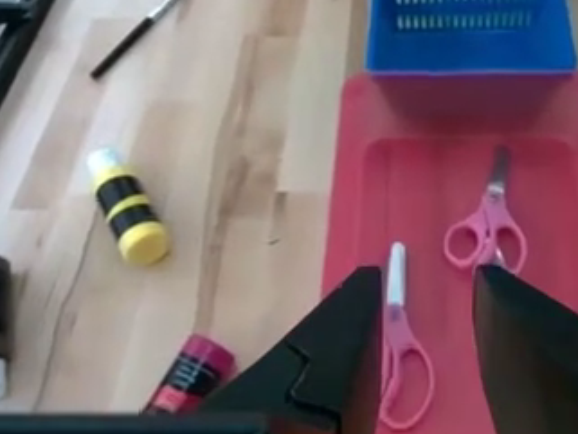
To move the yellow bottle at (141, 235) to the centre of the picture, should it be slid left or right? Right
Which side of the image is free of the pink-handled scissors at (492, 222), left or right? Left
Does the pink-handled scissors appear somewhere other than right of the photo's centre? No
